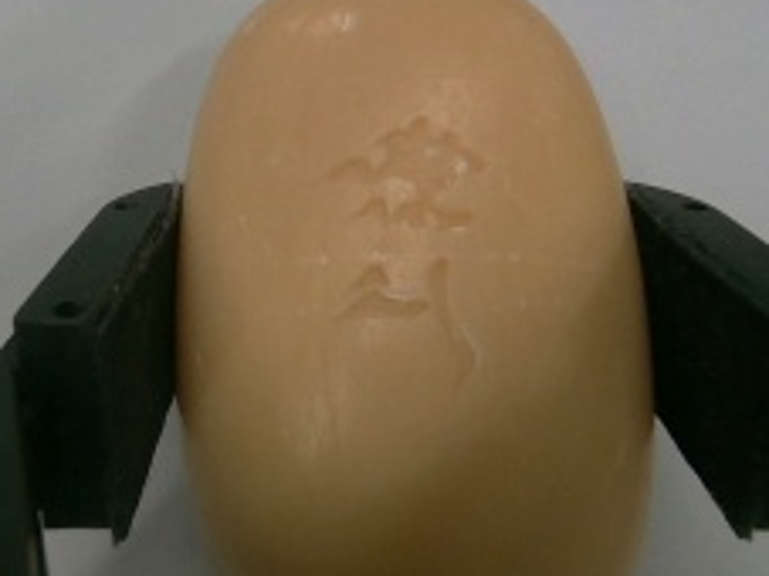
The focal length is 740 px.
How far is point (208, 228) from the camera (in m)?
0.080
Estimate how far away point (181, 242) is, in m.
0.085
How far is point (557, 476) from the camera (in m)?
0.070
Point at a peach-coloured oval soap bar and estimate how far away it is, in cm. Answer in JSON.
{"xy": [414, 357], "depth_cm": 7.0}
